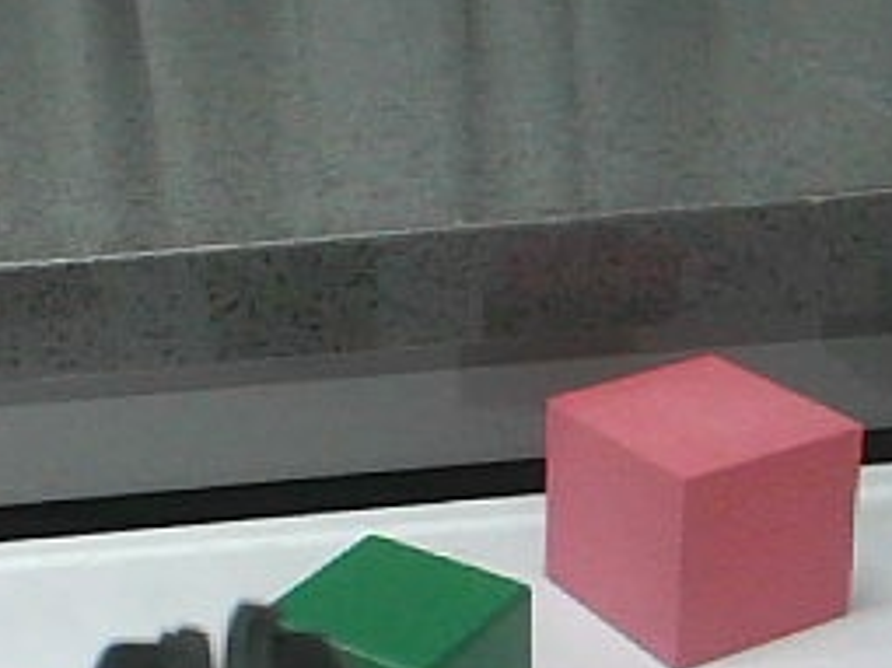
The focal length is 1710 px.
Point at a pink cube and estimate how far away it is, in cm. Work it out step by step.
Pixel: (694, 480)
Edges: (547, 512), (851, 512)
Span in the image = 851 - 547 = 304 px
Real span ≈ 8.2 cm
Depth = focal length × real span / span in the image = 1710 × 8.2 / 304 = 46.1 cm
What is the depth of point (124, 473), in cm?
56.2
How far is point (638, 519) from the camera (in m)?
0.463
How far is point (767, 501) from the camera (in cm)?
45.5
